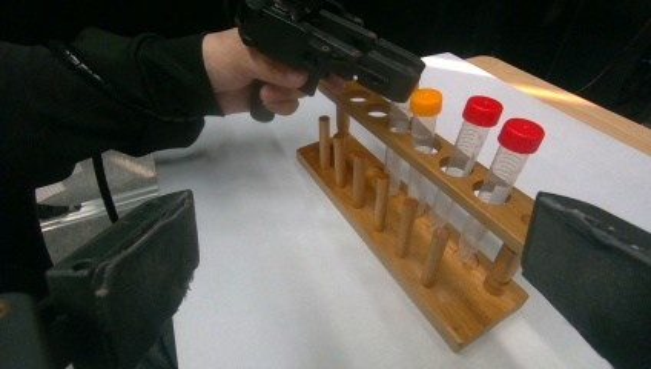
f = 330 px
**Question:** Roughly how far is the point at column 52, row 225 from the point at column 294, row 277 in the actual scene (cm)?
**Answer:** Approx. 130.8 centimeters.

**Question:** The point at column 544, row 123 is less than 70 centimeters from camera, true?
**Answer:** Yes.

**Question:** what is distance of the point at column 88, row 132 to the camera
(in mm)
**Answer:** Approx. 299 millimeters.

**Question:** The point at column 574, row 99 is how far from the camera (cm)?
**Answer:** Approx. 50.2 centimeters.

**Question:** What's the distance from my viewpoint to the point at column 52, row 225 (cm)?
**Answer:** Approx. 117.3 centimeters.

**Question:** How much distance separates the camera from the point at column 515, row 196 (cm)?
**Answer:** Approx. 20.7 centimeters.

